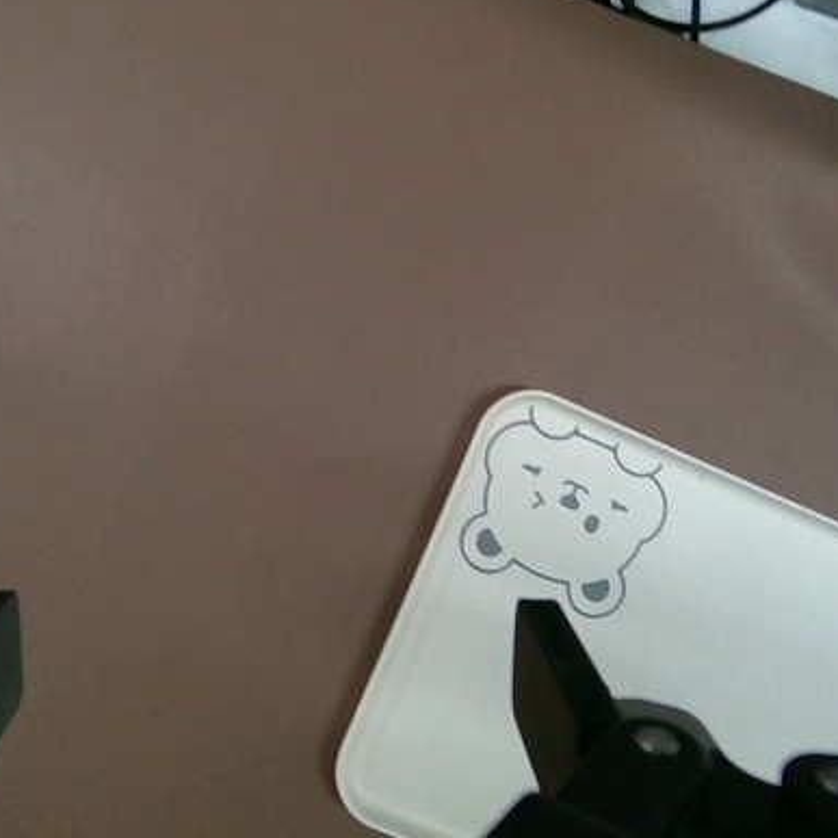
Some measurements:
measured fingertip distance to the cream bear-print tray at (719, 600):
42 centimetres
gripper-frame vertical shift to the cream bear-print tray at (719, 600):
down 13 centimetres
